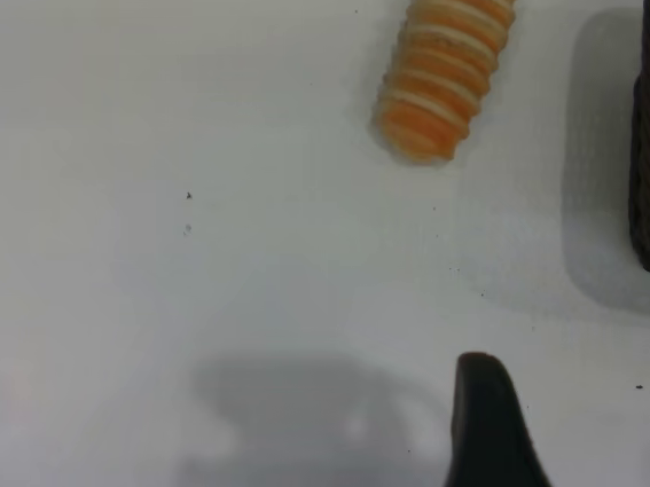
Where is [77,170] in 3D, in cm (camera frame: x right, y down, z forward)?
(-15.3, -4.5, 44.2)

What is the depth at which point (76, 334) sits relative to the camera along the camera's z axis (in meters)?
0.423

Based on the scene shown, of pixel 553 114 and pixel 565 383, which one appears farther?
pixel 553 114

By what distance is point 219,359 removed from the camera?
16.52 inches

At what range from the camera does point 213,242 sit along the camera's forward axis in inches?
17.04

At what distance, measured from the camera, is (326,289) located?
427 millimetres

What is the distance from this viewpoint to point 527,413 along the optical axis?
1.356 feet

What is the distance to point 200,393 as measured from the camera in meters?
0.416

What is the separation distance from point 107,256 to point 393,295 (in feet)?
0.575

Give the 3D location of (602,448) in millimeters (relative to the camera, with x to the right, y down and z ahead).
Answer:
(162, 120, 409)

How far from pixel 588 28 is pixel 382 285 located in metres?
0.219

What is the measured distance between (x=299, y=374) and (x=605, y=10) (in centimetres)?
30.8

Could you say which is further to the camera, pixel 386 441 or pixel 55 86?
pixel 55 86

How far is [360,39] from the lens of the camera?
0.458m

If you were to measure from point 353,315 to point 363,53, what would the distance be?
0.171 meters

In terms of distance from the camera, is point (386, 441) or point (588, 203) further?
point (588, 203)

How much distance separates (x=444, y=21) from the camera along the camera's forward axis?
416 mm

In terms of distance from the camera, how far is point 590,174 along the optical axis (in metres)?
0.441

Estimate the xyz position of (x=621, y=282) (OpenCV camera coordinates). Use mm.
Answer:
(182, 24, 428)

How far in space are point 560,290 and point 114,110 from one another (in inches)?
11.76

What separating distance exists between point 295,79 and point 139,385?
0.212 m
